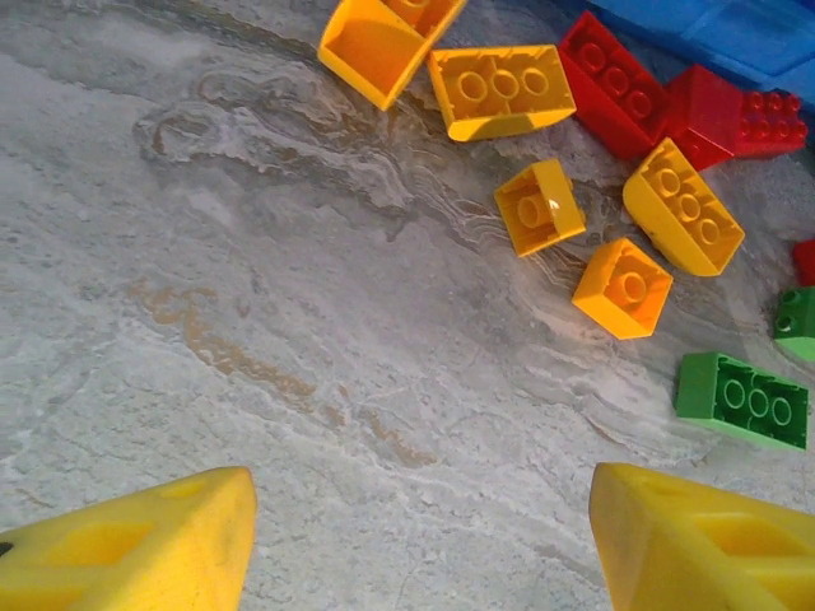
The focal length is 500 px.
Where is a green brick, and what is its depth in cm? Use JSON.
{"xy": [743, 401], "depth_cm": 22.9}
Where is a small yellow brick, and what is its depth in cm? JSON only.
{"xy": [540, 206], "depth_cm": 20.4}
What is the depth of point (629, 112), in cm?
23.5
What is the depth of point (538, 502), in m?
0.207
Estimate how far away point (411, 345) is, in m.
0.199
